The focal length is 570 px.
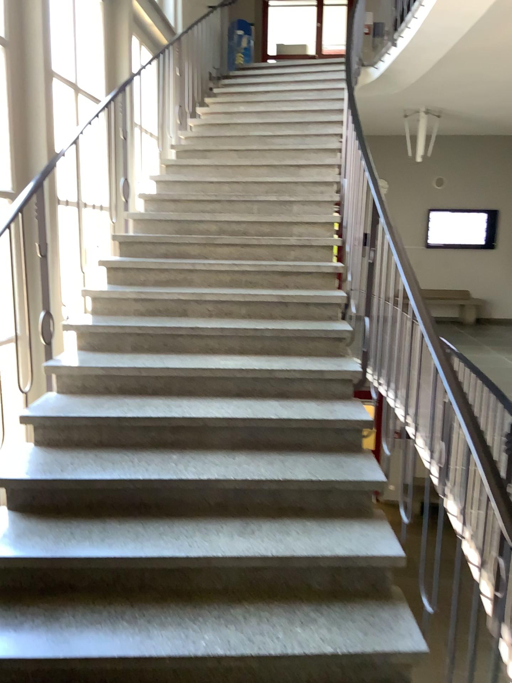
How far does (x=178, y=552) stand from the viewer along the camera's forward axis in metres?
2.08

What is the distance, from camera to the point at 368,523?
90.3 inches

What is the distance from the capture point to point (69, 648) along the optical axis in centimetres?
180

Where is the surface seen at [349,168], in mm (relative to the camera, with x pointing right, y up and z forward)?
(614, 1079, 3707)

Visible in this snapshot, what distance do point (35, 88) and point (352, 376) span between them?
2.50 metres

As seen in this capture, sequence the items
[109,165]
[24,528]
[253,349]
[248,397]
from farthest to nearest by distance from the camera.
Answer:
[109,165]
[253,349]
[248,397]
[24,528]

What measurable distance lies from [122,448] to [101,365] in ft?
2.02

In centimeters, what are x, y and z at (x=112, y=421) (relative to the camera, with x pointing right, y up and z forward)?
(-65, -40, 259)

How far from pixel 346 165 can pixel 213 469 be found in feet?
7.43

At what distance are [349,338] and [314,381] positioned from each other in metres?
0.44

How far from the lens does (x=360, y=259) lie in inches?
143

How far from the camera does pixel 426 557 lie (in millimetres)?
1867

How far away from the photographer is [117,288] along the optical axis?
3627 millimetres

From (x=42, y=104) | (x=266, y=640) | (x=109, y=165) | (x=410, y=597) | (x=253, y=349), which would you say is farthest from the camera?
(x=109, y=165)

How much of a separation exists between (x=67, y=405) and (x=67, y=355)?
0.47 m

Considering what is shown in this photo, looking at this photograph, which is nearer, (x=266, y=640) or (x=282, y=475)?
(x=266, y=640)

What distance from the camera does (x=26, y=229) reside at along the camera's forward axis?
3.42m

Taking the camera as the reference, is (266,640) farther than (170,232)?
No

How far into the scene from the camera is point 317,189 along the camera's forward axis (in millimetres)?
4629

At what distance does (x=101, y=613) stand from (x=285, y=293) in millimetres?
2128

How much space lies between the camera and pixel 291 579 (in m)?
2.09

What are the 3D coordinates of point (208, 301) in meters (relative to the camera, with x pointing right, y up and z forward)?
(-0.29, 0.20, 3.52)
